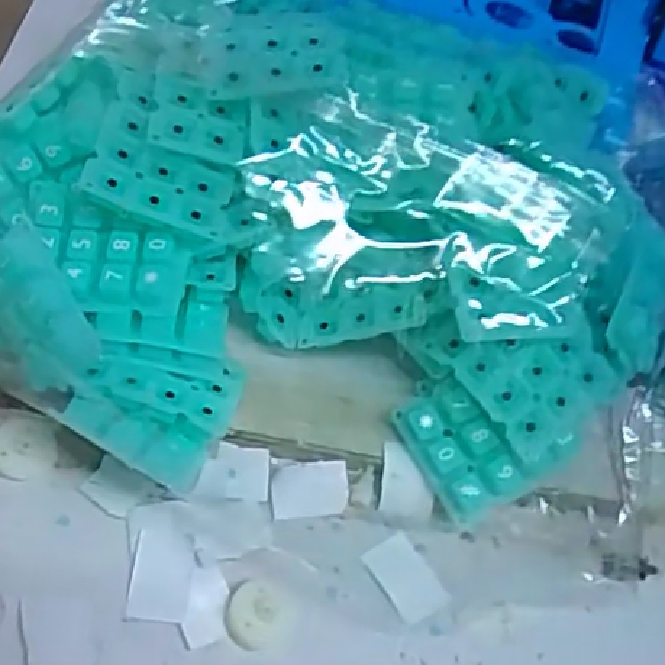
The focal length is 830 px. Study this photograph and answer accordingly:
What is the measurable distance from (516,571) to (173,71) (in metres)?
0.223

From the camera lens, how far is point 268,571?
0.288 metres

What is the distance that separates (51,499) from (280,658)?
0.097m

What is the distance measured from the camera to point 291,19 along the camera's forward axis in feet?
1.059

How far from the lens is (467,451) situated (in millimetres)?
310

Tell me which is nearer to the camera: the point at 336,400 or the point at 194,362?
the point at 194,362

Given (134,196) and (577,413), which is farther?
(577,413)

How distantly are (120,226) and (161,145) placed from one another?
32 mm

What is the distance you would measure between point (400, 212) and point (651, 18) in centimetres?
26.9

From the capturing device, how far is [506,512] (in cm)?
32.3

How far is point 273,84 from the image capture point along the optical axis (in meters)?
0.295

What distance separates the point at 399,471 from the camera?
1.040ft

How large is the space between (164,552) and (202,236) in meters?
0.111

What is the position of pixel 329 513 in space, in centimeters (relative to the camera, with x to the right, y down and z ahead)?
(-0.1, 6.7, 30.9)

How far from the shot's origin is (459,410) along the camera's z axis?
31.3 centimetres

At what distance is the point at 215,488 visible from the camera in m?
0.301

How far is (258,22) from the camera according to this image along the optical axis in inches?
12.65

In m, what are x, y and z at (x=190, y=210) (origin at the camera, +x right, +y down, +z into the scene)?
(-0.049, -0.042, 0.284)

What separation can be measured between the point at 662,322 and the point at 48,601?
24.8 centimetres

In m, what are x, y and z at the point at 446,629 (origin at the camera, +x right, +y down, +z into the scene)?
(0.040, 0.104, 0.295)

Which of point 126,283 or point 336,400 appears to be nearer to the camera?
point 126,283
